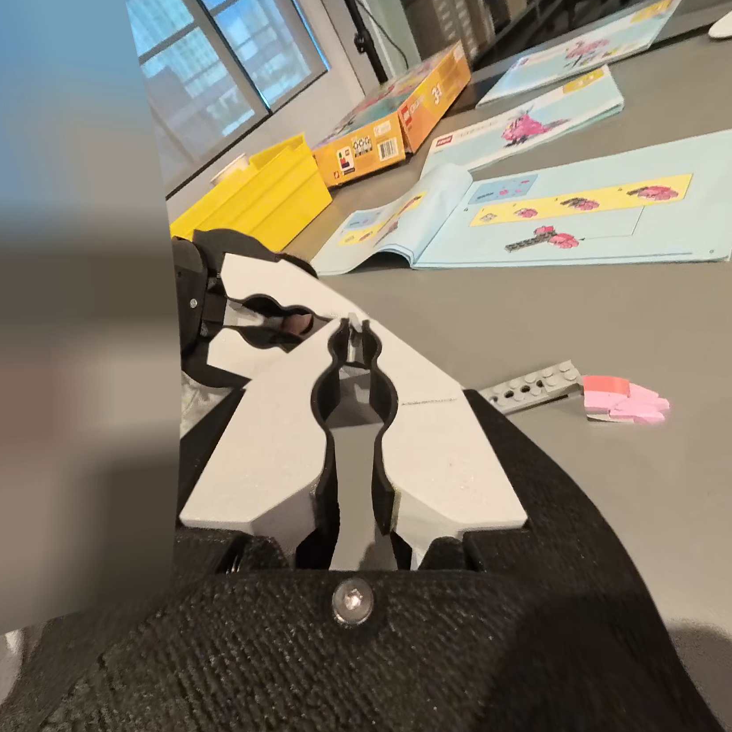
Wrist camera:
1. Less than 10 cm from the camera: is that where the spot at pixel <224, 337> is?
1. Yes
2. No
2
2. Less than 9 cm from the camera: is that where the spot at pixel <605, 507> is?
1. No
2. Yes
1
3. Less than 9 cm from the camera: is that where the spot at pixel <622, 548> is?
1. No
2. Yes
2
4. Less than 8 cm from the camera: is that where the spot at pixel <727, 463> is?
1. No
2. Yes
1
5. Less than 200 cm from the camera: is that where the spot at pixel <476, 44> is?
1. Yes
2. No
2
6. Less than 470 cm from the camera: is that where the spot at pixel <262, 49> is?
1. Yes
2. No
1
